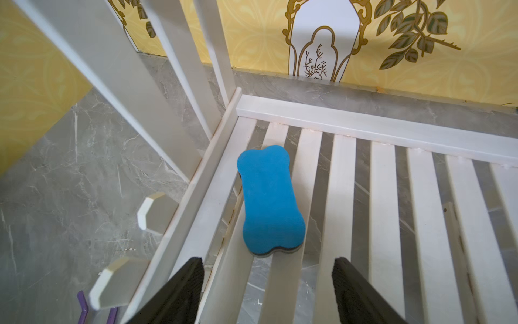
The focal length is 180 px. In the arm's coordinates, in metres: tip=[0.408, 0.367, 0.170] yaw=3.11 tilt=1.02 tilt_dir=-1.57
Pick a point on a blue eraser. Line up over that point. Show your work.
Blue eraser: at (274, 227)
Spot straight below the gripper: (267, 270)
Offset right in the picture: about 0.005 m
Offset up in the picture: about 0.021 m
Picture right, in the arm's axes = (cos(yaw), sin(yaw)) = (cos(3.11), sin(3.11)) = (-1.000, 0.032)
Picture up, in the arm's axes = (-sin(yaw), cos(yaw)) = (-0.032, -1.000)
Move = offset right * picture right + offset up * picture up = 0.005 * (-1.000, 0.032) + 0.021 * (-0.032, -1.000) = (-0.006, -0.021) m
Goal = tip + move = (0.408, 0.367) + (-0.006, -0.021) = (0.402, 0.346) m
Distance to move = sqrt((-0.006)^2 + (-0.021)^2) = 0.022 m
Lined up before the move (within 0.02 m)? 0.022 >= 0.02, so no
